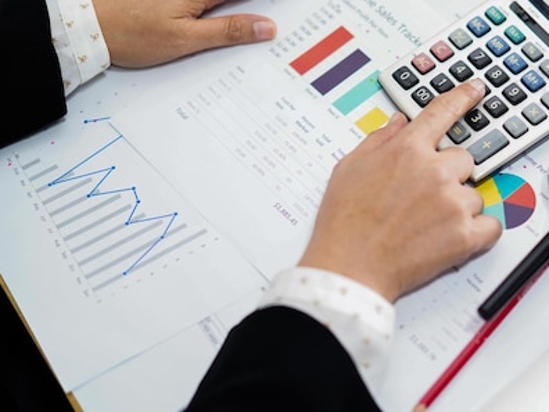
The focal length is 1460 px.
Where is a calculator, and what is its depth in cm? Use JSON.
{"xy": [537, 56], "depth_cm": 99.9}
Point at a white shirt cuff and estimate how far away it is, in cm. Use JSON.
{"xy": [341, 315], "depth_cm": 89.0}
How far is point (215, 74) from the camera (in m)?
1.033
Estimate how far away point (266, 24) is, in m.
1.039
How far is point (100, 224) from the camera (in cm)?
97.2
